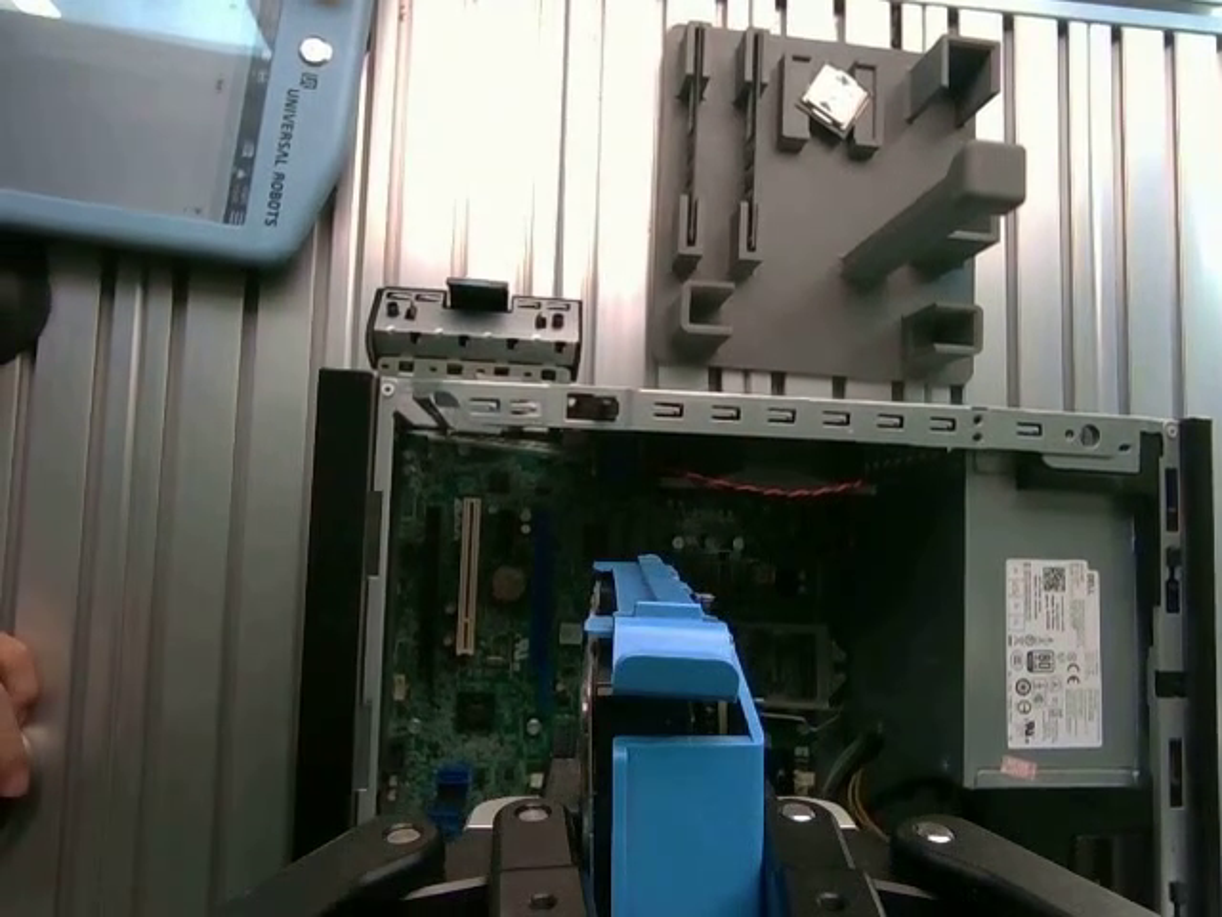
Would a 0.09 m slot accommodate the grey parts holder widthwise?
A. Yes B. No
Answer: B
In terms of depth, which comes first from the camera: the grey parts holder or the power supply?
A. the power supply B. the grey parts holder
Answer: A
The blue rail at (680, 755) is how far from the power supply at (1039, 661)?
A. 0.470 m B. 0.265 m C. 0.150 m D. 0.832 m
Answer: B
